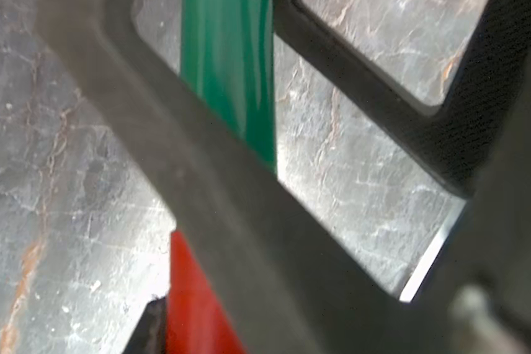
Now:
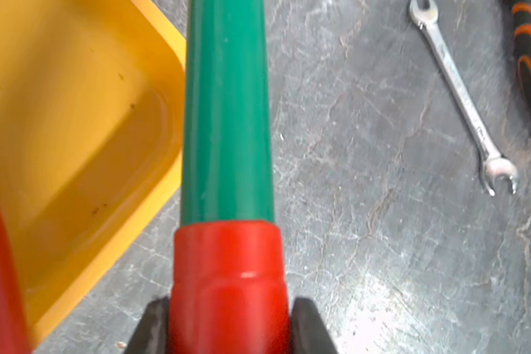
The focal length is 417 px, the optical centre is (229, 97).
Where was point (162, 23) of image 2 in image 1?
out of view
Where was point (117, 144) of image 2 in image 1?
out of view
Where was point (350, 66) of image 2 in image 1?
out of view
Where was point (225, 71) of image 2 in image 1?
moved
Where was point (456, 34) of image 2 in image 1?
out of view
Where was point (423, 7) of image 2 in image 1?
out of view
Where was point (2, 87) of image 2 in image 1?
out of view
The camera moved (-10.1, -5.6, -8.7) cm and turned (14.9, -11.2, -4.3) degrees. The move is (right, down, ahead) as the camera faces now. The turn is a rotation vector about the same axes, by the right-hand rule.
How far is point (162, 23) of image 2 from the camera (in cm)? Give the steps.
Same point in image 1: out of view, so can't triangulate
Depth by eye ~ 20.7 cm
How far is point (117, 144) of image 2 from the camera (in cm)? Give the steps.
Same point in image 1: out of view, so can't triangulate
Depth by eye ~ 26.4 cm
